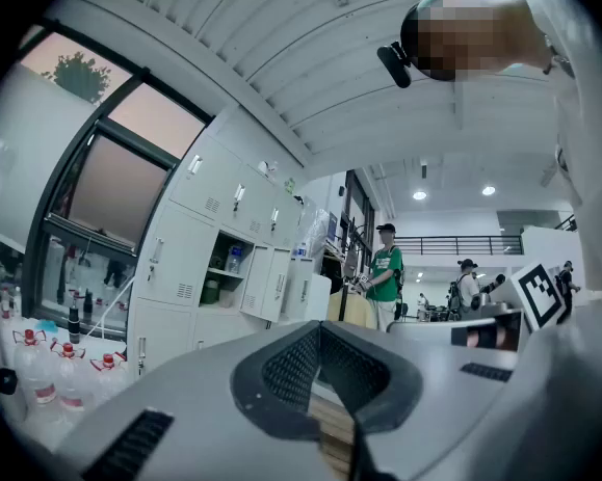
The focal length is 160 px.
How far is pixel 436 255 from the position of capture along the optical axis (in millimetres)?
4823

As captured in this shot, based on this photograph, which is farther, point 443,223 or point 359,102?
point 443,223

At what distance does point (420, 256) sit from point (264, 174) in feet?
21.533

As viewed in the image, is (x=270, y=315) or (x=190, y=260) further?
(x=270, y=315)

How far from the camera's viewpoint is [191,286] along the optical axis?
2.190 ft

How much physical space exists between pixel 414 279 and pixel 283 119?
21.076 feet

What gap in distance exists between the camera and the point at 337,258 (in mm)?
2024

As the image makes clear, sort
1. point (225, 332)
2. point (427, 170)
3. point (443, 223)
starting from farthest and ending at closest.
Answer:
point (443, 223) → point (427, 170) → point (225, 332)

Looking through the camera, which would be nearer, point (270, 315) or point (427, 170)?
point (270, 315)

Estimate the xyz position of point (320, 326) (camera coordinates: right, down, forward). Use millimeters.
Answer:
(13, 59, 98)

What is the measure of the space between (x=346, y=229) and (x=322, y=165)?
2158 millimetres

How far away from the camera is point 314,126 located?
1624 mm

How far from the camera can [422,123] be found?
1073mm

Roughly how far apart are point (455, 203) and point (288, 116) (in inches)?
264.97

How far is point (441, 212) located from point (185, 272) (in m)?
7.820

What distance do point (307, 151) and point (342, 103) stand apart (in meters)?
0.799

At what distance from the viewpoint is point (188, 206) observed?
0.671 meters

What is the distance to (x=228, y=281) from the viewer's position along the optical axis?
1.060 meters

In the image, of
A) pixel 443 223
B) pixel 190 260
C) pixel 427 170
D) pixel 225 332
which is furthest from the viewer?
pixel 443 223

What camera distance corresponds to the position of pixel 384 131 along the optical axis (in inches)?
53.74

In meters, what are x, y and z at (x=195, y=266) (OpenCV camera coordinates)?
(-0.514, 0.123, 0.692)

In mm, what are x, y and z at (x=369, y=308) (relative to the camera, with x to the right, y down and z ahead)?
(722, 720, 1488)

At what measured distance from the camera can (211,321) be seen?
721 millimetres
